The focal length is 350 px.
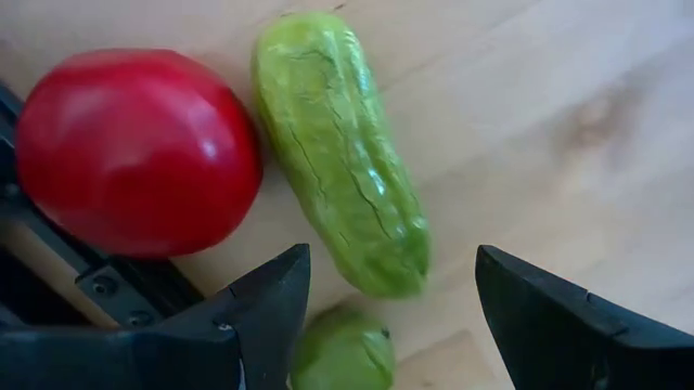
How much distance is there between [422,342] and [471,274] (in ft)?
0.459

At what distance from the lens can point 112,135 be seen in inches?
3.95

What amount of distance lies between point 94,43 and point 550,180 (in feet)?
0.686

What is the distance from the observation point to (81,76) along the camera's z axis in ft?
0.326

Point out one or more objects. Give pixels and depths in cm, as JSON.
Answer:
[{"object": "lime", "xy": [342, 352], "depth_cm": 16.2}, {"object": "green cucumber", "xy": [337, 152], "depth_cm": 12.3}, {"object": "red tomato", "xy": [137, 152], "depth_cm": 10.2}]

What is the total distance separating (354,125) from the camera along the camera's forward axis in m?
0.120

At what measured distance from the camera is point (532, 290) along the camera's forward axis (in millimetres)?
72

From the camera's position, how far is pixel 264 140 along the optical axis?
0.505ft

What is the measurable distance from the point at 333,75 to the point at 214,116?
4.0 cm

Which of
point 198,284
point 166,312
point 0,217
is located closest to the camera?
point 0,217

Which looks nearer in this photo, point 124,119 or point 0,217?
point 124,119

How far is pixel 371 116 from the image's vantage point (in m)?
0.121

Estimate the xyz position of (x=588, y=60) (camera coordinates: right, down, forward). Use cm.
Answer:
(10.4, -6.1, 15.1)

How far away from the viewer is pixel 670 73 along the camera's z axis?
15.6 cm

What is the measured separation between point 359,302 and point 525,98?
0.434 ft

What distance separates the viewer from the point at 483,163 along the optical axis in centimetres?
16.7

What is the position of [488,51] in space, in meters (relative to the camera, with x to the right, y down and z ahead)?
(0.058, -0.062, 0.147)

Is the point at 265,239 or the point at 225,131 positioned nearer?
the point at 225,131
